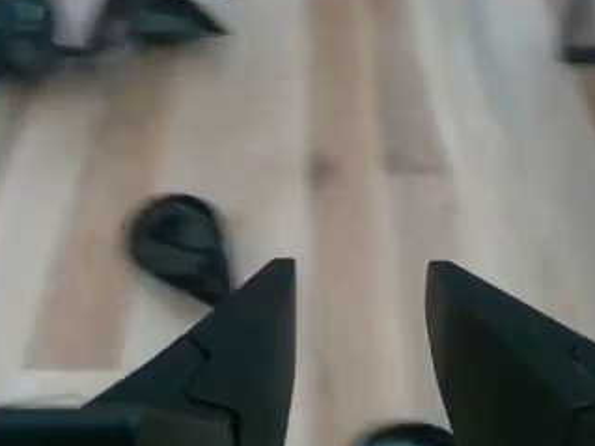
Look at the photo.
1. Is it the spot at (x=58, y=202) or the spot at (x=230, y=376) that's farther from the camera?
The spot at (x=58, y=202).
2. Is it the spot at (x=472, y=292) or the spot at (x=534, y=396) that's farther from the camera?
The spot at (x=472, y=292).
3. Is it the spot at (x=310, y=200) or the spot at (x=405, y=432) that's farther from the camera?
The spot at (x=310, y=200).
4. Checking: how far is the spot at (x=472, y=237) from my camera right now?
321 millimetres.
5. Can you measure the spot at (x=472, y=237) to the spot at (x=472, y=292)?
239 millimetres.
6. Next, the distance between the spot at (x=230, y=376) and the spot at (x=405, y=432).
215 millimetres.
